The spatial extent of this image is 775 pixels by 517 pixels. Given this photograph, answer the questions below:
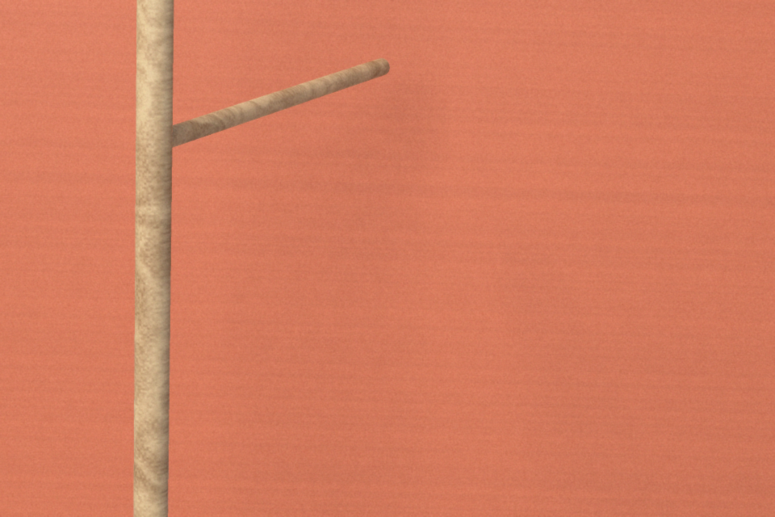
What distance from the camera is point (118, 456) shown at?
33.21 inches

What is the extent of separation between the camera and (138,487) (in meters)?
0.618

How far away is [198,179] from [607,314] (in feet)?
0.625

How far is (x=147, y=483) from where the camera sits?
2.023 ft

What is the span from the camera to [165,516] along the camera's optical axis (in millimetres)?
624

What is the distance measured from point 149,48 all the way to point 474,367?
0.305 meters

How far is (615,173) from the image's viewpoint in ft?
2.671

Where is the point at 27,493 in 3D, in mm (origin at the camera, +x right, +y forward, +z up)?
(-163, 847, -107)

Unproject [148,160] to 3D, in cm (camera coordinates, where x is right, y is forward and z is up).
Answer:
(-7.5, 58.7, 3.1)

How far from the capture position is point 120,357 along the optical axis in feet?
2.726

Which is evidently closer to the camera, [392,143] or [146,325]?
[146,325]

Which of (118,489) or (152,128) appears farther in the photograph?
(118,489)

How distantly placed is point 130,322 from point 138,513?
0.215 m

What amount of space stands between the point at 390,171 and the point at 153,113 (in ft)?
0.788

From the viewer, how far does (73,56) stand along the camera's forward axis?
79.4 centimetres

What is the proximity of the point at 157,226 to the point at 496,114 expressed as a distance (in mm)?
249

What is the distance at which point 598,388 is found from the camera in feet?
2.759

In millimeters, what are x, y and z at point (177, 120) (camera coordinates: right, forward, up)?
(-90, 802, 59)

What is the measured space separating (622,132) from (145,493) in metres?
0.295

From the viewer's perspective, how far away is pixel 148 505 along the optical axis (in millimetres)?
619

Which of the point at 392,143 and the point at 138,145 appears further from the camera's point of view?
the point at 392,143
